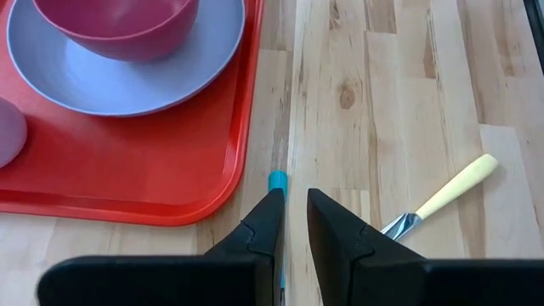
Prompt: For the part of the round lavender plate seen at (100, 86) to be deleted by the crop, which half of the frame should be trimmed off, left or right? Format: JSON
Response: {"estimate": "left"}

Prompt: If an object at the centre and the pink bowl seen at (120, 18) were listed from left to right, would the pink bowl seen at (120, 18) be listed after or before the centre object? Format: JSON
Response: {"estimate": "before"}

Prompt: Which way must the camera pan, left or right, for the handle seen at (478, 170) to leave the frame without ever passing the middle? Format: JSON
Response: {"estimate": "left"}

